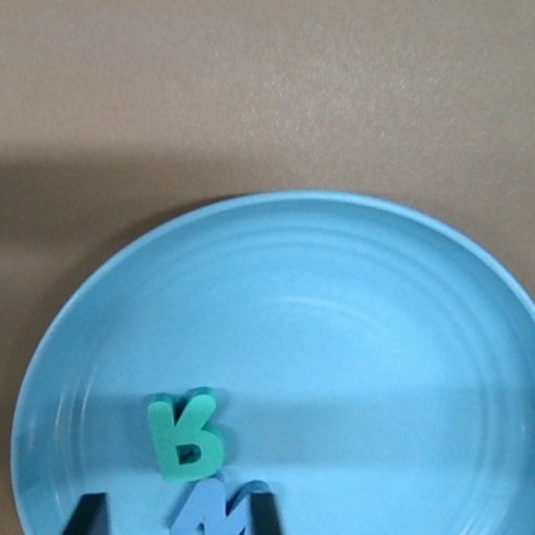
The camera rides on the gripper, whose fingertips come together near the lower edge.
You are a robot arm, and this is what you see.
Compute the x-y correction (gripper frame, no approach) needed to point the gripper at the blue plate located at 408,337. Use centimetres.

right: 8.1 cm, up: 4.4 cm

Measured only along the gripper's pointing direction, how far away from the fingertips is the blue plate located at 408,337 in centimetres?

5.1 cm

